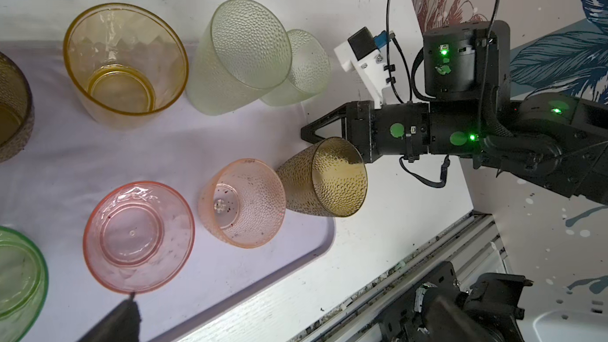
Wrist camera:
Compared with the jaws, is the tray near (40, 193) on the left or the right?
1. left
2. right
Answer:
1
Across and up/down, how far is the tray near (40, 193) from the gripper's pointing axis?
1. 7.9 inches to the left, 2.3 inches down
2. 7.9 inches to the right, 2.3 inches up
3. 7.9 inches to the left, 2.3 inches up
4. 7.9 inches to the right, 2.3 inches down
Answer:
1
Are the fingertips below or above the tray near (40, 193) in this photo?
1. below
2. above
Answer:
1
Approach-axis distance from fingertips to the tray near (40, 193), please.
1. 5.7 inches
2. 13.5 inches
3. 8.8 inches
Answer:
1
